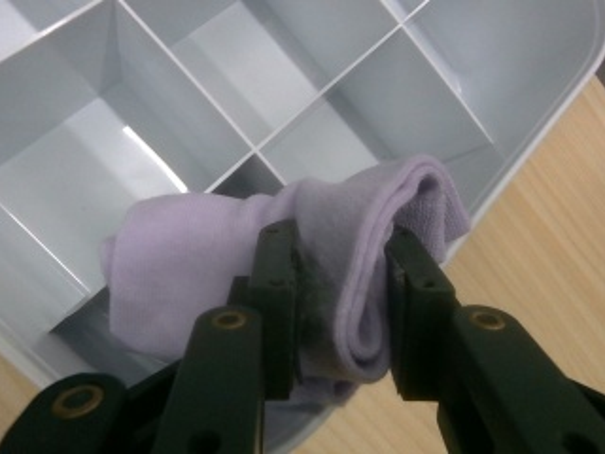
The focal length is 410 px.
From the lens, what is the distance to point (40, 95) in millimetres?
133

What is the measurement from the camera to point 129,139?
16.6 cm

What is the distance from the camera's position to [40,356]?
0.09 metres

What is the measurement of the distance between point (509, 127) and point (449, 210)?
3.63 inches

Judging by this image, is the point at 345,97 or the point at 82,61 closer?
the point at 82,61

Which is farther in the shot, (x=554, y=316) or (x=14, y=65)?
(x=554, y=316)

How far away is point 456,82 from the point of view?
0.740 feet

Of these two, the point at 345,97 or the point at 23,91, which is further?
the point at 345,97

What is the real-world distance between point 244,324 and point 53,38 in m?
0.10

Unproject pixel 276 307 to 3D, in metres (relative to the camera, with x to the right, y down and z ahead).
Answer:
(-0.005, 0.014, 0.072)

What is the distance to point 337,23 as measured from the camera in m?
0.18

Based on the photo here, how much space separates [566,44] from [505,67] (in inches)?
1.14

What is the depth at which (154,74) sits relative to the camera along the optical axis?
5.57 inches

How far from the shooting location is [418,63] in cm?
16.4

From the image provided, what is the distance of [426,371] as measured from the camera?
0.08 meters

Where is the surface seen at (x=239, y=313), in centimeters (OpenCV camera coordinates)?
(-1.1, 1.5, 7.0)

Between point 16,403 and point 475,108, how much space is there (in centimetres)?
24.2
